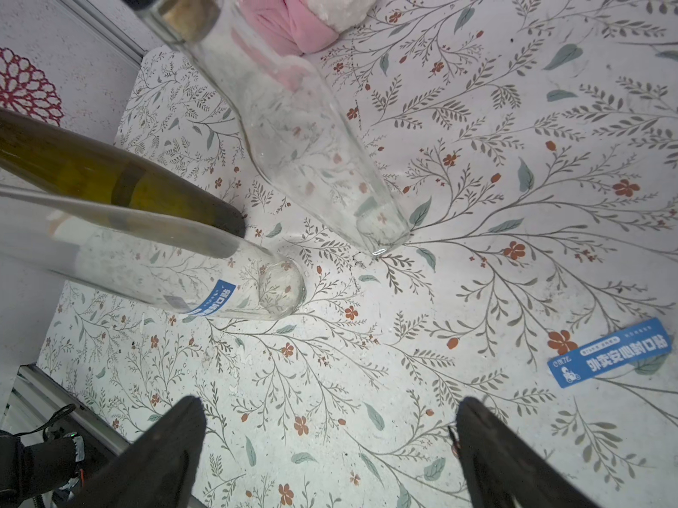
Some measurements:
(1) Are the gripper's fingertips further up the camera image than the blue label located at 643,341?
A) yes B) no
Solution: B) no
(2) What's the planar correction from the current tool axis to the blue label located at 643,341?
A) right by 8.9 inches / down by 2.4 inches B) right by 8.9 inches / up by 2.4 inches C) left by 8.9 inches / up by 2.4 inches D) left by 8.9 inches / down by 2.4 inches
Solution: A) right by 8.9 inches / down by 2.4 inches
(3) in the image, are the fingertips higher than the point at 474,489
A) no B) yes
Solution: B) yes
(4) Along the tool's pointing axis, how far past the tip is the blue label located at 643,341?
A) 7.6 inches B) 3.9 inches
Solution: B) 3.9 inches
